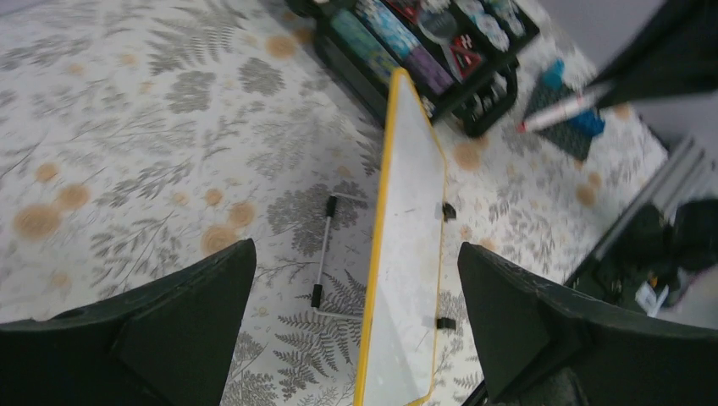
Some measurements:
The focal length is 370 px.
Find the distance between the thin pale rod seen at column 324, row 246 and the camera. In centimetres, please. Close to 44.9cm.
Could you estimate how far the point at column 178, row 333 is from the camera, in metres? It's about 0.088m away.
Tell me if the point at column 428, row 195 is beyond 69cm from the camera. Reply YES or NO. NO
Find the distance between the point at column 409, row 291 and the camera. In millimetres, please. 343mm from the camera.
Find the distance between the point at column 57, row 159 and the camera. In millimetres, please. The camera is 399mm from the point at column 57, row 159.
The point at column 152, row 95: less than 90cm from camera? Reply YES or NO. YES
